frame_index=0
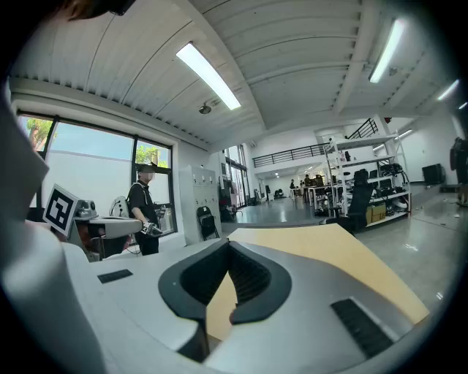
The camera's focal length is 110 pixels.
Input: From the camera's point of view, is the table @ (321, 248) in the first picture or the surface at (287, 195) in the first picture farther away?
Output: the surface at (287, 195) in the first picture
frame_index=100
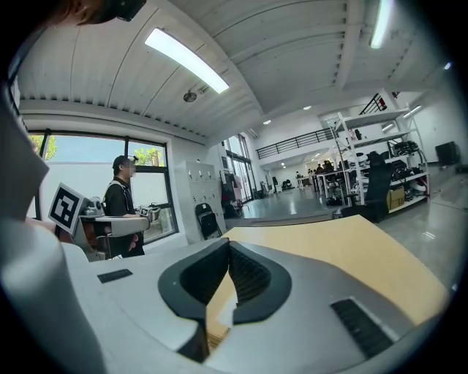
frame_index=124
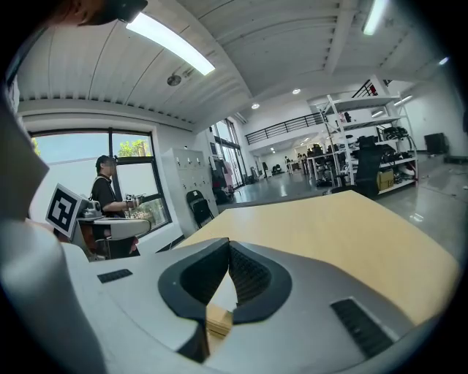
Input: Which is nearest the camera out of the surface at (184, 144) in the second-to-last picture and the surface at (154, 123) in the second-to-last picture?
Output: the surface at (154, 123) in the second-to-last picture
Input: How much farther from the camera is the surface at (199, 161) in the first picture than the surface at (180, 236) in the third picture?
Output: 89 cm
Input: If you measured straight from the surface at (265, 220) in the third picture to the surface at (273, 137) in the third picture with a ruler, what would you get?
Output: 436 cm
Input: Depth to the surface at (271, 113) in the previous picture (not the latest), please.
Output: 214 cm
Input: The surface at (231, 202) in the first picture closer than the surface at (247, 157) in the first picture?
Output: yes
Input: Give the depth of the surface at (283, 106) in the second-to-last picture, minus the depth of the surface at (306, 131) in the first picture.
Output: -185 cm
